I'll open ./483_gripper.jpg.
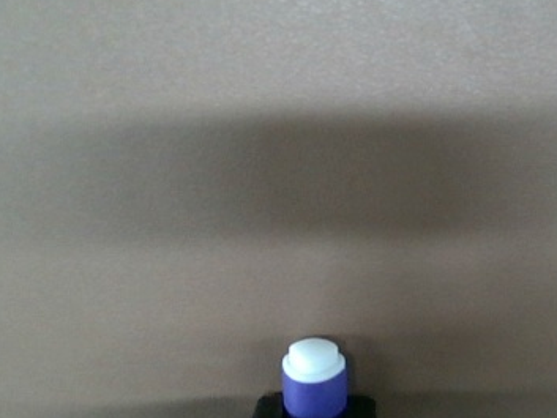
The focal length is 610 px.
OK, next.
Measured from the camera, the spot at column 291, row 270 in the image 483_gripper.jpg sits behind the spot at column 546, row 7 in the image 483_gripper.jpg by 0.9 inches.
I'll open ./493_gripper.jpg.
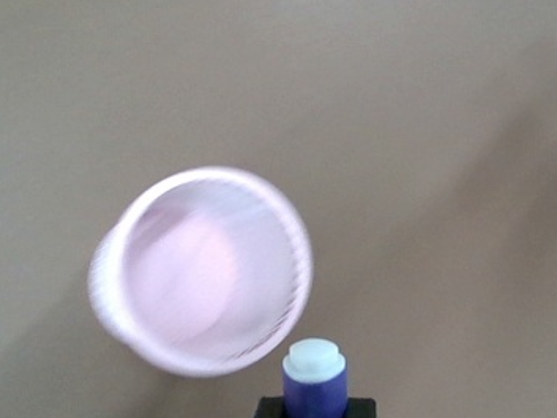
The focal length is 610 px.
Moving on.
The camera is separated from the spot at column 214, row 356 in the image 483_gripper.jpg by 6.2 inches.
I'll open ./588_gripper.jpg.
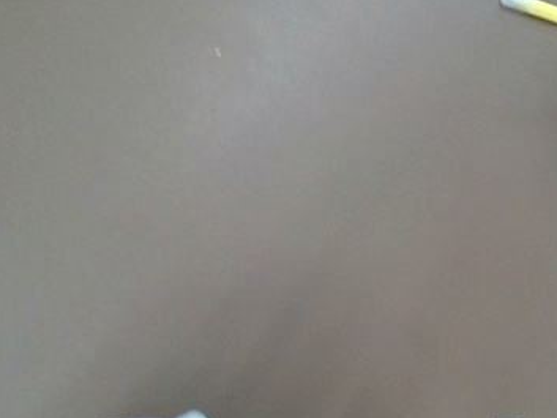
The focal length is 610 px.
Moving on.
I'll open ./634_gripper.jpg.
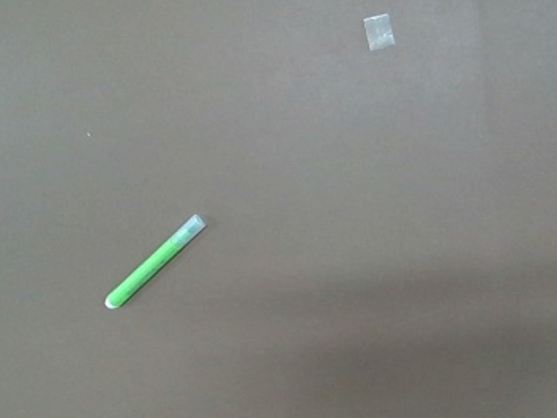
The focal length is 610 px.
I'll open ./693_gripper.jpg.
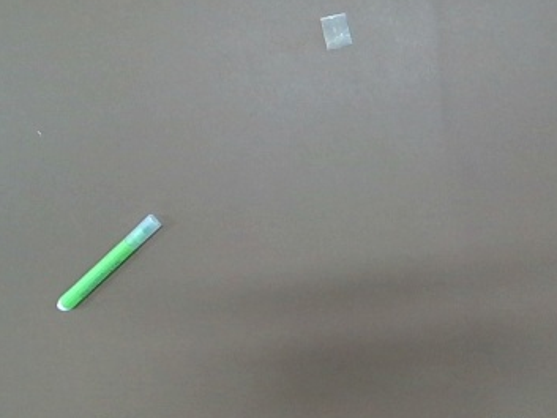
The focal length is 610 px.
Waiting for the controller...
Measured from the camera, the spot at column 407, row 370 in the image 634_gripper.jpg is 23.3 inches away.
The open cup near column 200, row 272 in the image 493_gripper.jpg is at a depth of 14.0 inches.
